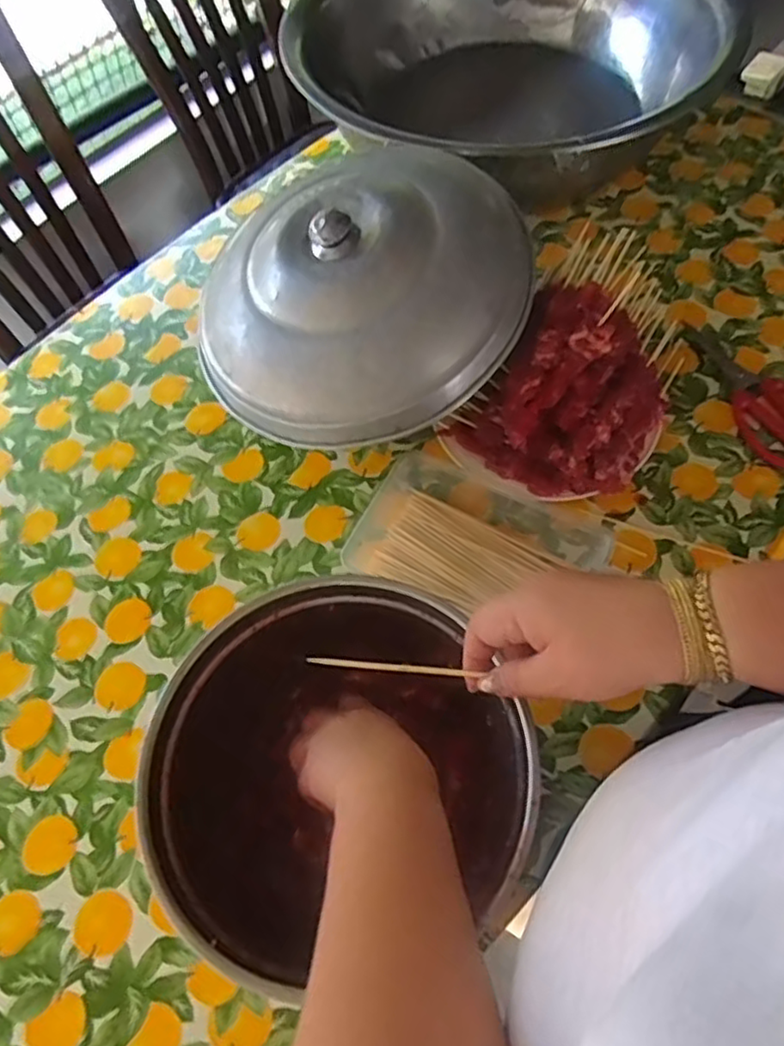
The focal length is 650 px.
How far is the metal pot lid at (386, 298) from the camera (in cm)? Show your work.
Edges: (201, 296), (533, 296)
Physical size ≈ 33.2 cm
Size in the image = 533 − 201 = 332 px
Depth = focal length × physical size ÷ size in the image = 650 × 33.2 ÷ 332 = 65.0 cm
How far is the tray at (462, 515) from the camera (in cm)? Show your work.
Edges: (380, 484), (606, 569)
Physical size ≈ 24.7 cm
Size in the image = √((606 − 380)² + (569 − 484)²) = 241 px
Depth = focal length × physical size ÷ size in the image = 650 × 24.7 ÷ 241 = 66.6 cm
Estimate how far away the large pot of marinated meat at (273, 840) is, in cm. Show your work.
Edges: (302, 581), (299, 1003)
Physical size ≈ 33.2 cm
Size in the image = √((302 − 299)² + (1003 − 581)²) = 422 px
Depth = focal length × physical size ÷ size in the image = 650 × 33.2 ÷ 422 = 51.1 cm
